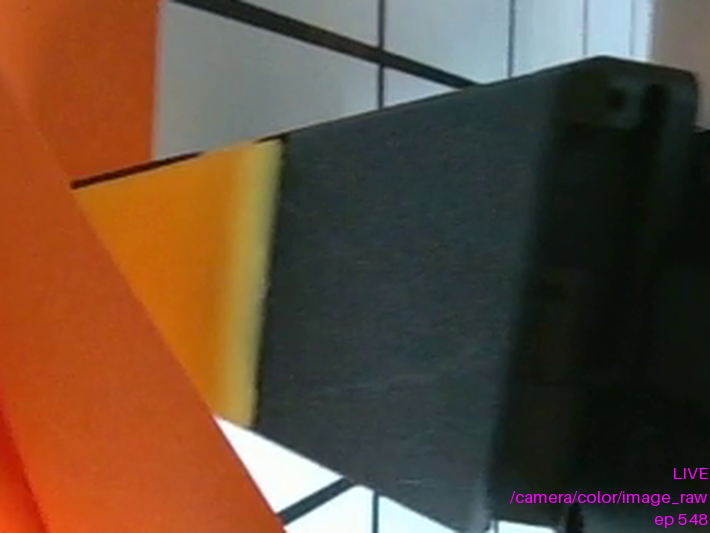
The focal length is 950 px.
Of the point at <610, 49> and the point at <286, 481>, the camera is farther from the point at <610, 49>.
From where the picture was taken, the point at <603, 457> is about 12.7 centimeters away.
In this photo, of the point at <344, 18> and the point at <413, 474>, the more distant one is the point at <344, 18>.
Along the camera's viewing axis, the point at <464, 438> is 12.0 centimeters out.
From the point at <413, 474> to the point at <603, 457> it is 2.7 centimeters.
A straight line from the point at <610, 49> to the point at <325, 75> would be 28.2 centimeters long.
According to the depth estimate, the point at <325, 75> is 20.6 centimeters from the camera.
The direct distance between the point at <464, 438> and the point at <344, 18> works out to 12.2 centimeters.
